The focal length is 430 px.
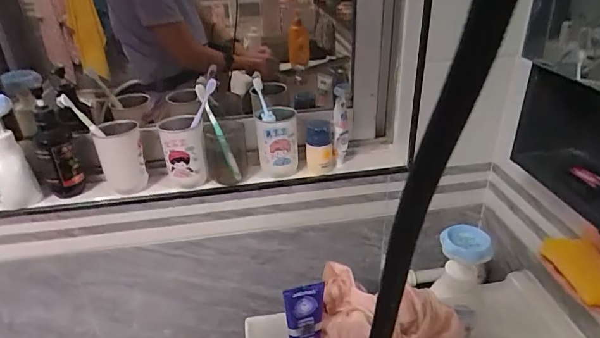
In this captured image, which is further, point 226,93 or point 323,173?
point 226,93

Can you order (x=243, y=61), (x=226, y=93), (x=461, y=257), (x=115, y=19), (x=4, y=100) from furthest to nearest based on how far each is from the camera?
1. (x=243, y=61)
2. (x=115, y=19)
3. (x=226, y=93)
4. (x=4, y=100)
5. (x=461, y=257)

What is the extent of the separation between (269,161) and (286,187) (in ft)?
0.203

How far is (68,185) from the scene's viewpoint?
30.45 inches

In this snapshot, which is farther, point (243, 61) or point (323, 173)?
point (243, 61)

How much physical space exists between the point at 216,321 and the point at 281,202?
1.073 ft

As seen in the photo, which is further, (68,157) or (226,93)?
(226,93)

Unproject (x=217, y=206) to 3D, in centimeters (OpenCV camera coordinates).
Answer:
(-15.6, 7.0, 80.5)

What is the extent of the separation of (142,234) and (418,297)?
0.505 m

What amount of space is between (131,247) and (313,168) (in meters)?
0.377

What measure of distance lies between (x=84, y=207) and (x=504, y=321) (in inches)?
30.57

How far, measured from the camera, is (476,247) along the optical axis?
61.2 centimetres

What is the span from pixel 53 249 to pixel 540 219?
100.6cm

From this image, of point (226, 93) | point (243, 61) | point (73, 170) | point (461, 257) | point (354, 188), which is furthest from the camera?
point (243, 61)

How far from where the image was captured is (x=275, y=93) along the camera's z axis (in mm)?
1046

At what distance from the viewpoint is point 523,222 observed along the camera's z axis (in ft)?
3.157

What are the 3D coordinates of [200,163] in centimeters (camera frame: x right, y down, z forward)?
(-17.8, -1.0, 76.5)

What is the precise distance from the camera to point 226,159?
0.798 m

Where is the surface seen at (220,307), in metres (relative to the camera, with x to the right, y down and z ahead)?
(-0.173, 0.303, 0.926)

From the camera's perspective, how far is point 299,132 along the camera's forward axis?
85.4cm

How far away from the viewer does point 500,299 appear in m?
0.776

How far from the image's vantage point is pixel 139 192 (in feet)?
2.555

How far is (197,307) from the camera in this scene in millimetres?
915
